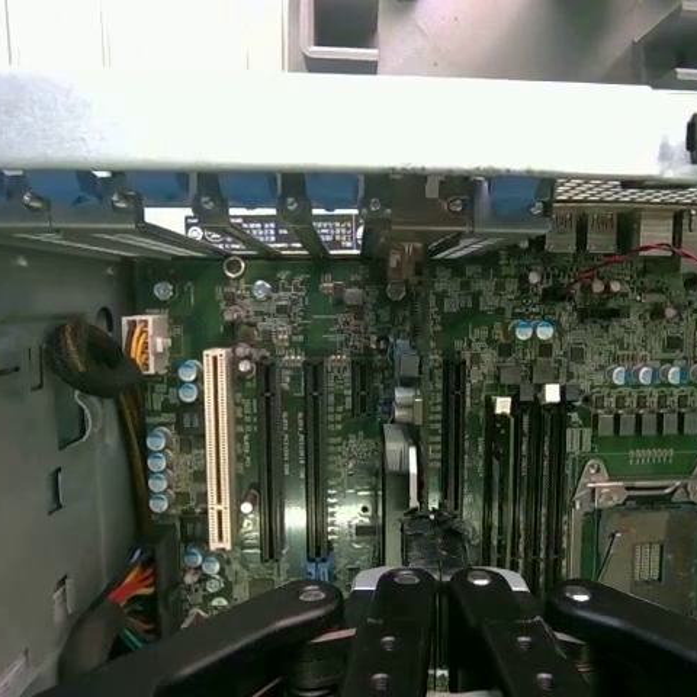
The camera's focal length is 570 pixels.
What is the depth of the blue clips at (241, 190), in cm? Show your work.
Physical size: about 1.2 cm
Edge pixels: (221, 190), (276, 190)
Apparent size = 276 - 221 = 55 px
Distance = focal length * physical size / apparent size = 570 * 1.2 / 55 = 12.4 cm
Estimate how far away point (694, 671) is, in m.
0.082
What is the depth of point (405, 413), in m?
0.197
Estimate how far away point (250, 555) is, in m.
0.256
